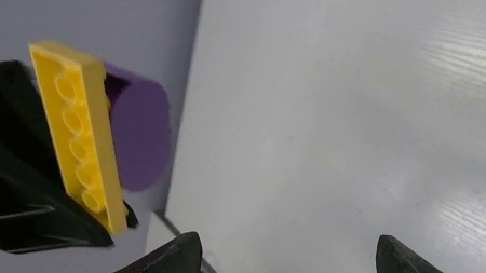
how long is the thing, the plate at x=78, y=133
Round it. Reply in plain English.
The longest side of the plate at x=78, y=133 is approximately 9 centimetres.

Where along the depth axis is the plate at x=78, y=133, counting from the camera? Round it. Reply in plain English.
Along the camera's viewing axis, the plate at x=78, y=133 is 19 centimetres out.

